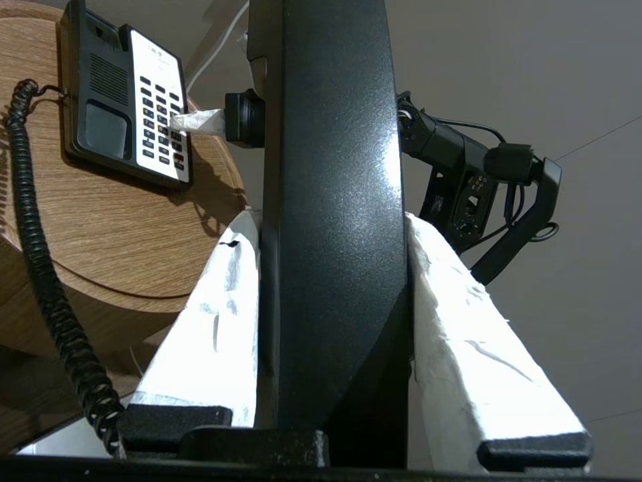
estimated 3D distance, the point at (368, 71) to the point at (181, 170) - 45 centimetres.
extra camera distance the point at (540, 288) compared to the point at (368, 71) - 75 centimetres.
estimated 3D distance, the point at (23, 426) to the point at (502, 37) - 118 centimetres.
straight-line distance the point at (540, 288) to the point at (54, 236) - 84 centimetres.
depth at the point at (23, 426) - 80 centimetres.
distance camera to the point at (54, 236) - 39 centimetres.
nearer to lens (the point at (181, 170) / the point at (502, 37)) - The point at (181, 170).
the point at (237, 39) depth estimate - 88 centimetres.
